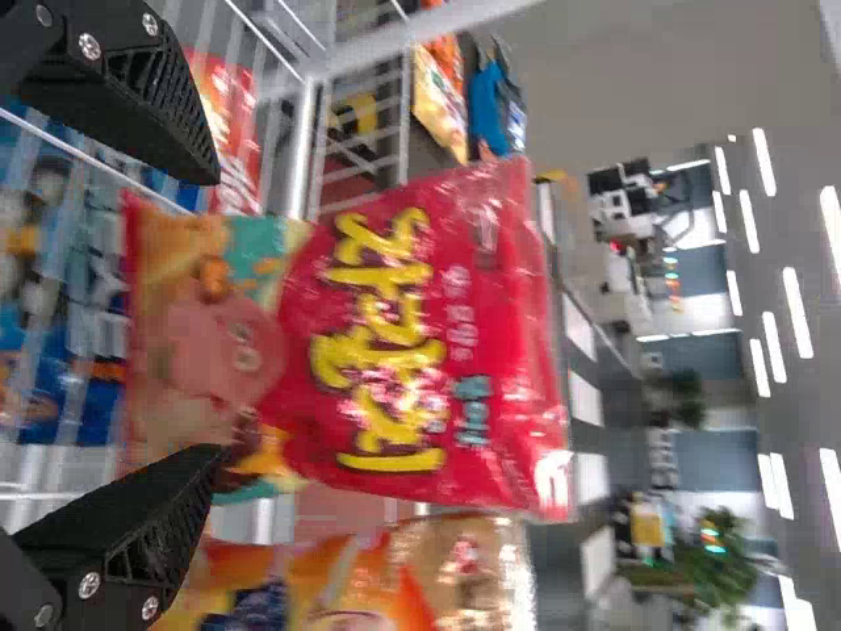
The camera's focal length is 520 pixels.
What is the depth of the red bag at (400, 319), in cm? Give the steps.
Actual size ≈ 14.0 cm
Edges: (384, 195), (424, 501)
Size in pixels = √((424 - 384)² + (501 - 195)²) = 309 px
Depth = focal length · actual size / size in pixels = 520 · 14.0 / 309 = 23.6 cm
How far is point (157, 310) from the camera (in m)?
0.23
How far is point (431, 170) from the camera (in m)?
1.10
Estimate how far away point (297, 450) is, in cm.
22.0
